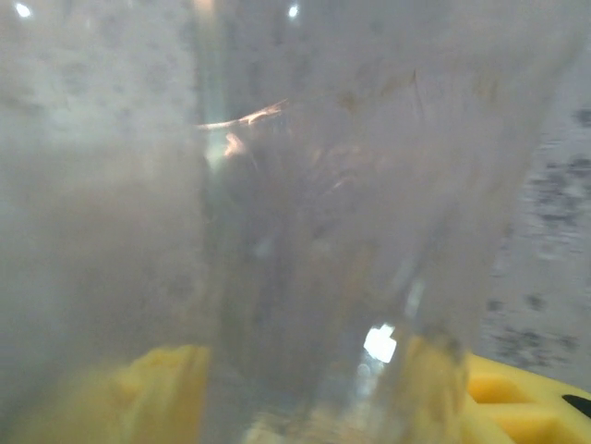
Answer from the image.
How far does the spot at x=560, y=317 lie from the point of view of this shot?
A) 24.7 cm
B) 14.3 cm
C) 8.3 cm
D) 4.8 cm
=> A)
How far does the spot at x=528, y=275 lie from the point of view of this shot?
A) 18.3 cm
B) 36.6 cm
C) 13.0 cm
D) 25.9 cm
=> D)
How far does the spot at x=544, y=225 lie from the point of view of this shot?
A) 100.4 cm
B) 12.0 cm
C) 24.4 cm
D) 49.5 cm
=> C)
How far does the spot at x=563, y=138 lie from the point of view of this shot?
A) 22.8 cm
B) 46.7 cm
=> A)
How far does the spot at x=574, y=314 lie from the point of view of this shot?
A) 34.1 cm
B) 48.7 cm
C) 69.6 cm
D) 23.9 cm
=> D)
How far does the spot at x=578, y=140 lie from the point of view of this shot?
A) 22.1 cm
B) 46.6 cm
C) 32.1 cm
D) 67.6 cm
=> A)
